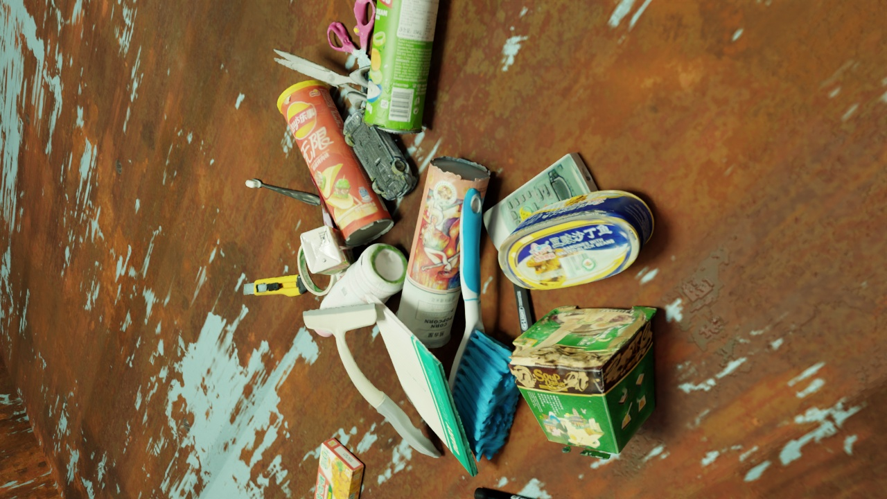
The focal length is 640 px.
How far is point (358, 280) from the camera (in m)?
0.823
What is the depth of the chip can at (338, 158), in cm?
82.7
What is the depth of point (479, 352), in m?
0.673
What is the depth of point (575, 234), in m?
0.584
